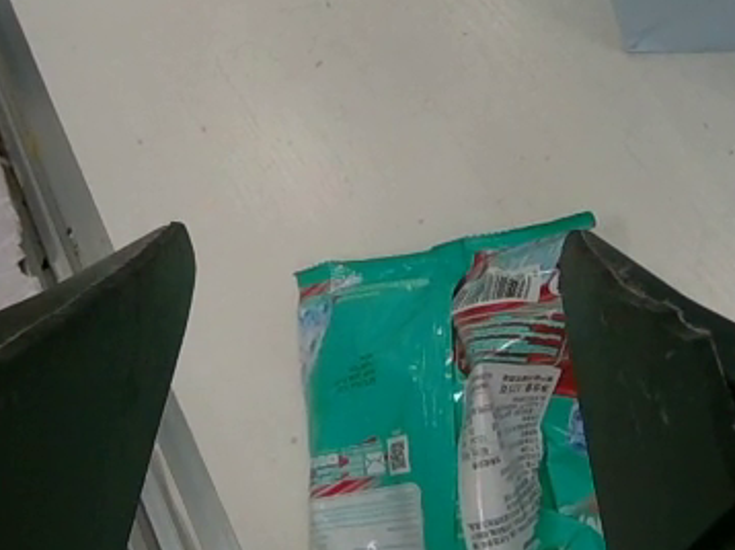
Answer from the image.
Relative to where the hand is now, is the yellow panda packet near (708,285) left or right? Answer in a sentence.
I can't find the yellow panda packet in this picture.
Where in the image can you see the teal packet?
(452,456)
